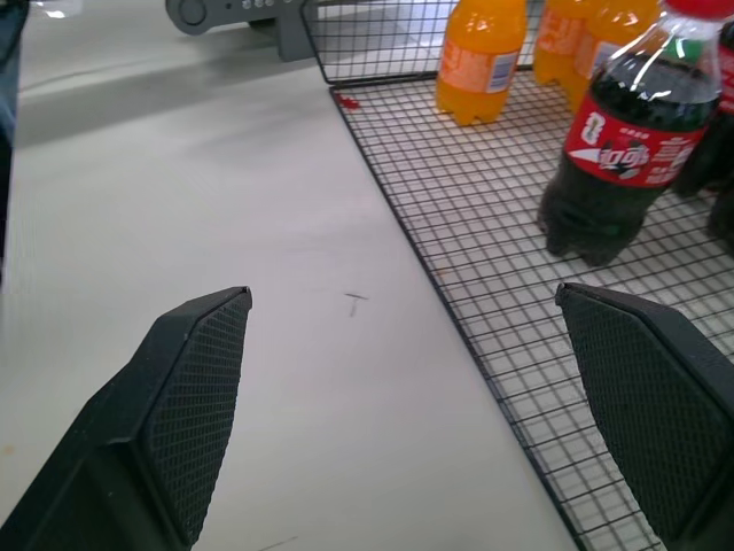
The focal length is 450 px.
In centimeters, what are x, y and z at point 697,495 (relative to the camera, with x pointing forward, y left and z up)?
(6.2, -4.6, -3.0)

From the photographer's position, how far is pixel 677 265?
299 millimetres

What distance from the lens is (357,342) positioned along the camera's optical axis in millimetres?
246

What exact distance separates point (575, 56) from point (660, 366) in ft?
1.401

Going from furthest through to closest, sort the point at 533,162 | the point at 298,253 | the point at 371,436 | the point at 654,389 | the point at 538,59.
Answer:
the point at 538,59, the point at 533,162, the point at 298,253, the point at 371,436, the point at 654,389

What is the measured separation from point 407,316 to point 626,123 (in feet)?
0.494

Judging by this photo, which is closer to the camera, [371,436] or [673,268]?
[371,436]

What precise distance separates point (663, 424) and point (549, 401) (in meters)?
0.174

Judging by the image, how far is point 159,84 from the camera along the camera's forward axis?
416 millimetres

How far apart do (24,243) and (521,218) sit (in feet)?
1.072

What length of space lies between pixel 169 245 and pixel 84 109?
0.193 m

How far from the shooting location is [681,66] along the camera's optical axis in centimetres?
21.4

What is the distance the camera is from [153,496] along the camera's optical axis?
0.060m

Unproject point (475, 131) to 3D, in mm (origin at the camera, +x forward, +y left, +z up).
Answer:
(396, -100, 126)

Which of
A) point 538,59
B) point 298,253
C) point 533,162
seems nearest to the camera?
point 298,253

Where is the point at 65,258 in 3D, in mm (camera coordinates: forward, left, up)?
(273, 179, 10)

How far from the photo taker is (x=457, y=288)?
0.904 ft

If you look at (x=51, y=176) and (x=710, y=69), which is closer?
(x=710, y=69)

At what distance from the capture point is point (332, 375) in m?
0.232

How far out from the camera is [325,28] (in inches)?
19.00

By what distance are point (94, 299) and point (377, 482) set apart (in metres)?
0.185

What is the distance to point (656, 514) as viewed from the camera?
70 millimetres

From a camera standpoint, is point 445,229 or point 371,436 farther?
point 445,229
